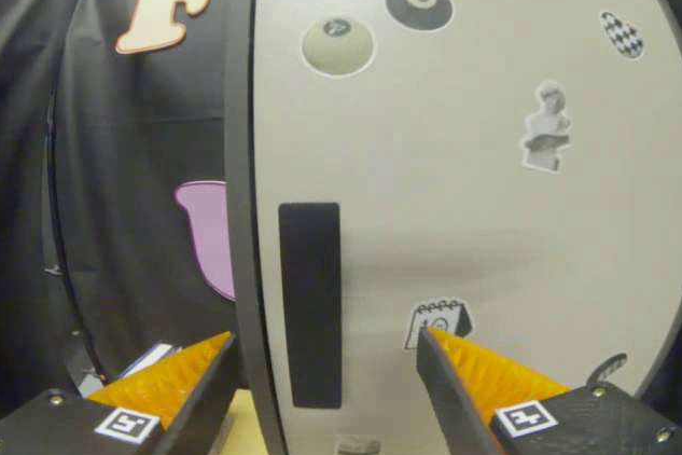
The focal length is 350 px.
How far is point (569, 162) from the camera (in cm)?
18.2
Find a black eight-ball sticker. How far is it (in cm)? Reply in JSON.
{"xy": [419, 4], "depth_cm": 18.1}
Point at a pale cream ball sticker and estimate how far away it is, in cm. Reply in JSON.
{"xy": [338, 46], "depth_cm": 18.7}
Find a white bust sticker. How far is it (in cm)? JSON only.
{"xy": [546, 128], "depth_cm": 18.1}
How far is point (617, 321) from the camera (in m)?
0.19
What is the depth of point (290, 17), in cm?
18.9
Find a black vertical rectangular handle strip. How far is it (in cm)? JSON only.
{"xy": [310, 303], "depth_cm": 19.1}
